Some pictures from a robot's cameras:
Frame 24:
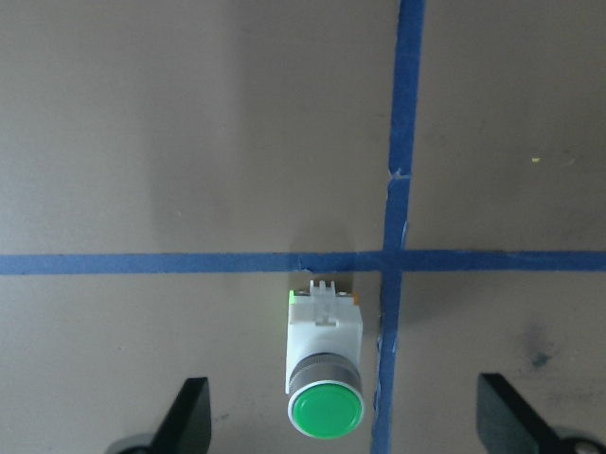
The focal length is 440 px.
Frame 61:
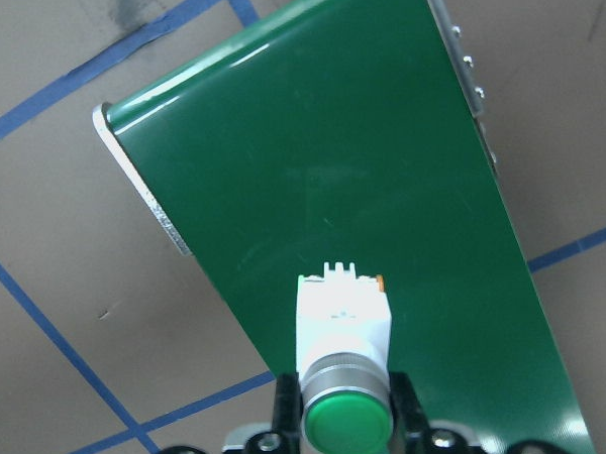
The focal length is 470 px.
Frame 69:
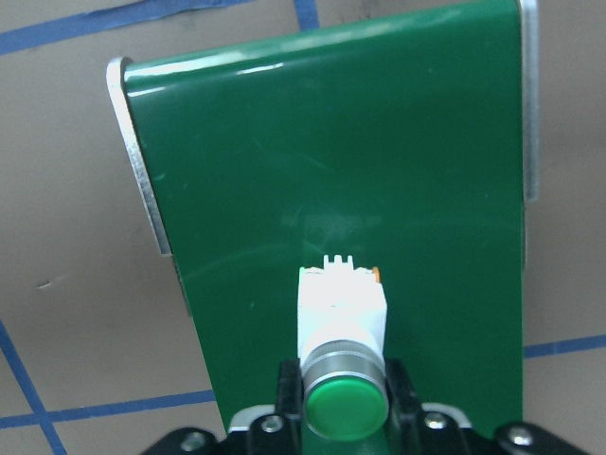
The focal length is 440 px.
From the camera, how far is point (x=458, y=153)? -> about 173 mm
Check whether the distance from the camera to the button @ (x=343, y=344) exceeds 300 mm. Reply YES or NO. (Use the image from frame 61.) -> NO
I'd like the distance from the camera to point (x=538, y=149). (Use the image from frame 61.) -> about 283 mm
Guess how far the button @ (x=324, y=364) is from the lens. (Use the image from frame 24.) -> about 159 mm
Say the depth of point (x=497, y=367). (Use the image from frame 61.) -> about 259 mm
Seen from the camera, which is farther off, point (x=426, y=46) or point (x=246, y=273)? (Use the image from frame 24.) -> point (x=246, y=273)
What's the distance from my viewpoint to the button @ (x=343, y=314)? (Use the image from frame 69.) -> about 151 mm
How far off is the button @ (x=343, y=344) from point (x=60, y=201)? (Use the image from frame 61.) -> about 242 mm
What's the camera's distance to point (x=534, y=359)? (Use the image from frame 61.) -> about 256 mm
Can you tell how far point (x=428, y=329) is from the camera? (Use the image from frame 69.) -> about 200 mm
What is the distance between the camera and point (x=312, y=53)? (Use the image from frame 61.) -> about 201 mm
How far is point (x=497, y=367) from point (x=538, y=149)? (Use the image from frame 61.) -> about 133 mm
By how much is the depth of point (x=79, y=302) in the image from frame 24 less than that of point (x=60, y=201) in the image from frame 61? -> 101 mm
